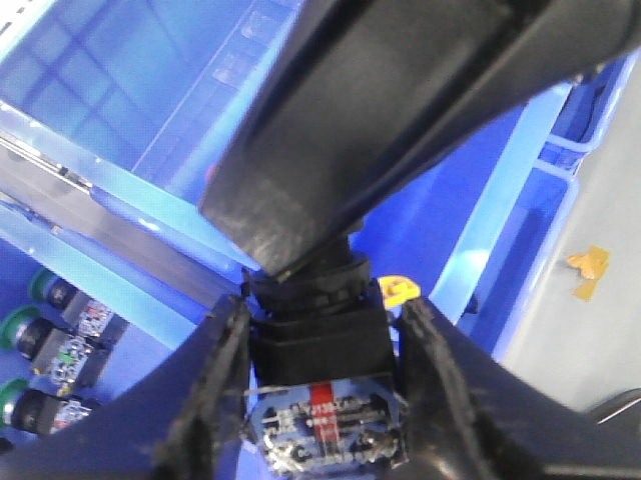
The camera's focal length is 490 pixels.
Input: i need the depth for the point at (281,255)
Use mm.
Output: 107 mm or so.
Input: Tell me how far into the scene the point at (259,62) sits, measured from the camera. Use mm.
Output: Roughly 475 mm.
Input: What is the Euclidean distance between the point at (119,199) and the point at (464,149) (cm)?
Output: They're about 27.5 cm apart.
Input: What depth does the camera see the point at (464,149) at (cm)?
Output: It's roughly 41.8 cm from the lens.
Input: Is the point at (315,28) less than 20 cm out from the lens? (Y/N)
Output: Y
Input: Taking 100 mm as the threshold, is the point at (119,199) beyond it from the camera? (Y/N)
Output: Y
